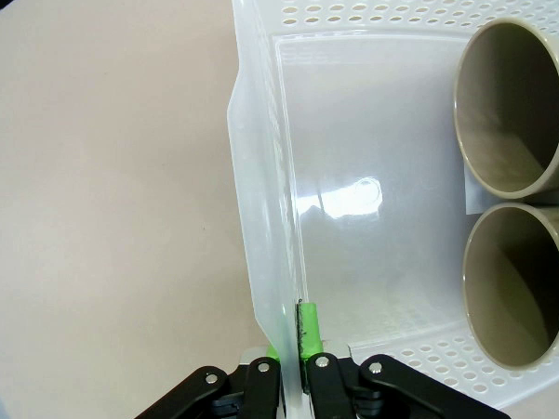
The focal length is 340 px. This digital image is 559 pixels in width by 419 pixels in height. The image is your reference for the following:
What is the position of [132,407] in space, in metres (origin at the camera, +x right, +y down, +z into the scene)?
(-0.140, 0.187, 0.260)

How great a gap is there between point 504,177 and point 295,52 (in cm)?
13.9

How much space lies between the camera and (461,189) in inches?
7.52

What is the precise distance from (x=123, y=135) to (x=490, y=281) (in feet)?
0.872

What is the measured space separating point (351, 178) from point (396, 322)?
10.0 cm

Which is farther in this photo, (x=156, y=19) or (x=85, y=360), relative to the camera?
(x=85, y=360)

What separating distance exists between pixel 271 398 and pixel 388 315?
14.0 cm

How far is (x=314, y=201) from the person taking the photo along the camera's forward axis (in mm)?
197

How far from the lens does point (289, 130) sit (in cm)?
19.1

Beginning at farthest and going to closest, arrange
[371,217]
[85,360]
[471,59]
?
[85,360] > [371,217] > [471,59]

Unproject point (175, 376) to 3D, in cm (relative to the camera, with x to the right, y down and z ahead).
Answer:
(-8.6, 13.8, 24.6)

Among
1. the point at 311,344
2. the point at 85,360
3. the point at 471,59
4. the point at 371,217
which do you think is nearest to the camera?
the point at 311,344

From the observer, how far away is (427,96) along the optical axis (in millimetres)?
184

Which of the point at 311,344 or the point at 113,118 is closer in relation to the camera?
the point at 311,344

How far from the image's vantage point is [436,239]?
19.6 cm

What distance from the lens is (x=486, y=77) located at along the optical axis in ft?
0.508

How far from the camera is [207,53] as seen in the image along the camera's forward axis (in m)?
0.207

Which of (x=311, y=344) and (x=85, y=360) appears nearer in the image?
(x=311, y=344)

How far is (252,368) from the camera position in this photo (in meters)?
0.100

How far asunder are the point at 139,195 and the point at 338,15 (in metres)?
0.176

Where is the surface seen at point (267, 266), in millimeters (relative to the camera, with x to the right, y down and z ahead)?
(-4, 19, 110)

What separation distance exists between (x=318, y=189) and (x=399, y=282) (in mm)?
78

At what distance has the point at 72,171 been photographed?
233 mm
